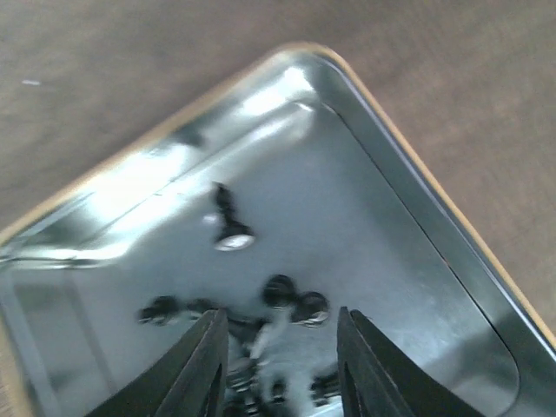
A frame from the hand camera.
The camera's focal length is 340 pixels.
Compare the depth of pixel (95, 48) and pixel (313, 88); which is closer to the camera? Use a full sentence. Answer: Measured from the camera, the closer of pixel (95, 48) and pixel (313, 88) is pixel (313, 88).
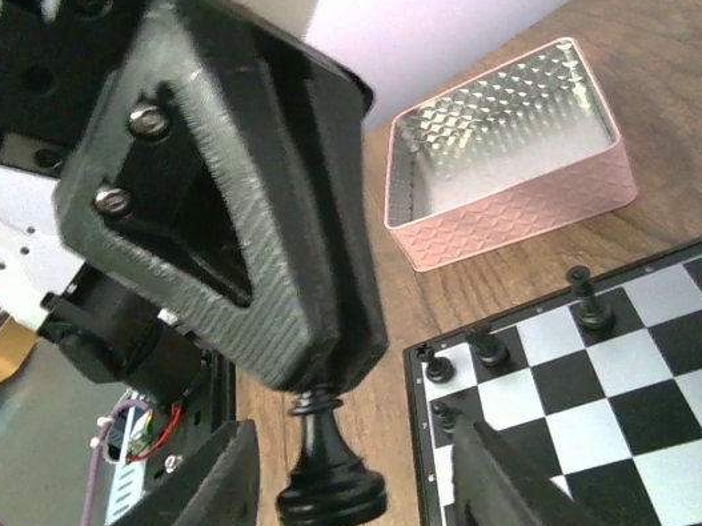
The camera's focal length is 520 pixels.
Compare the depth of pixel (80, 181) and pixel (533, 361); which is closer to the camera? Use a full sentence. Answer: Measured from the camera, the closer of pixel (80, 181) and pixel (533, 361) is pixel (80, 181).
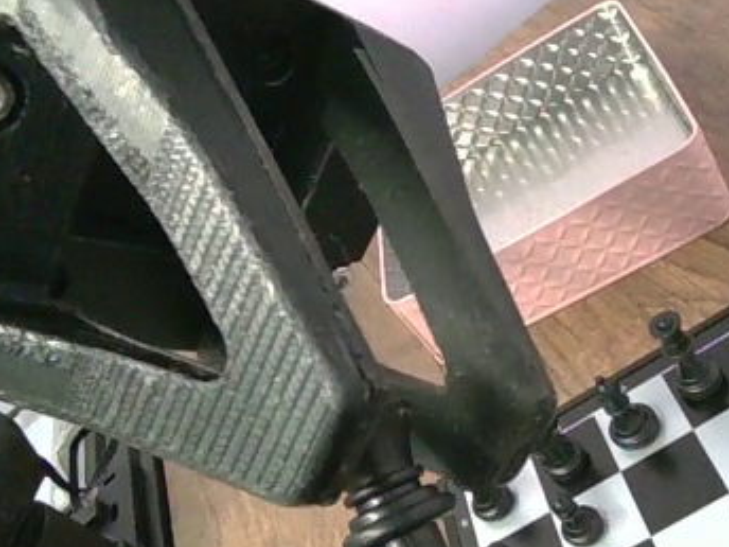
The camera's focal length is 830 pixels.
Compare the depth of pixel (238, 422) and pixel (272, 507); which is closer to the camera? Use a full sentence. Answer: Measured from the camera, the closer of pixel (238, 422) and pixel (272, 507) is pixel (238, 422).
